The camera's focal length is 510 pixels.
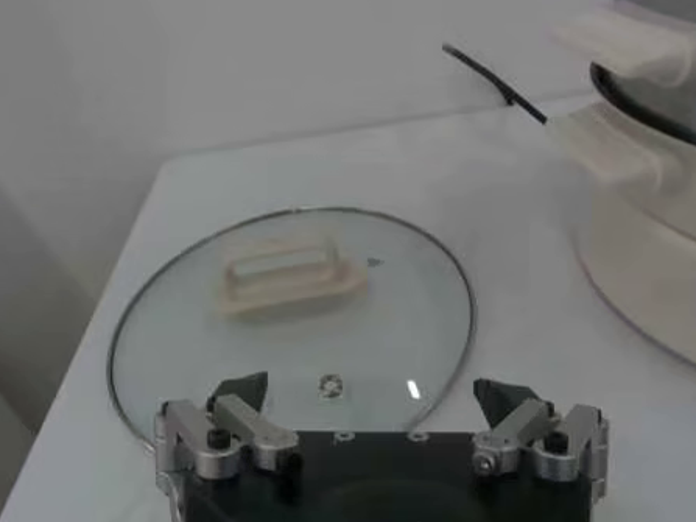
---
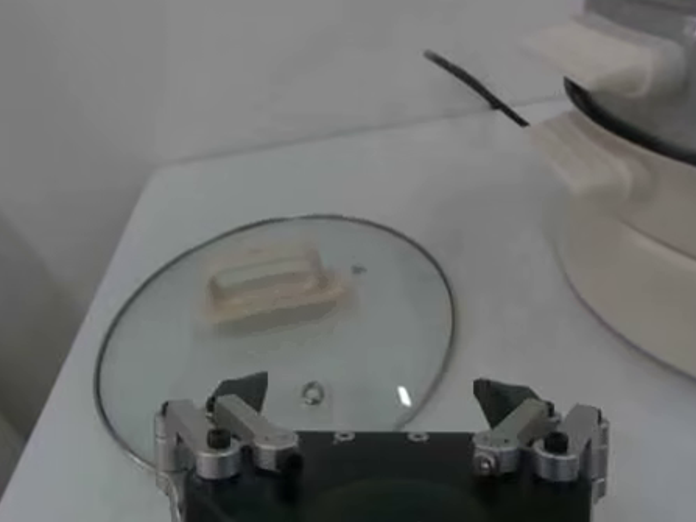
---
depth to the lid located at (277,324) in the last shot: 397 millimeters.
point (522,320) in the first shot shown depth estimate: 370 millimeters.
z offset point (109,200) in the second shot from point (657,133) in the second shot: 410 millimeters.
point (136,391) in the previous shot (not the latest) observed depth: 357 millimeters.
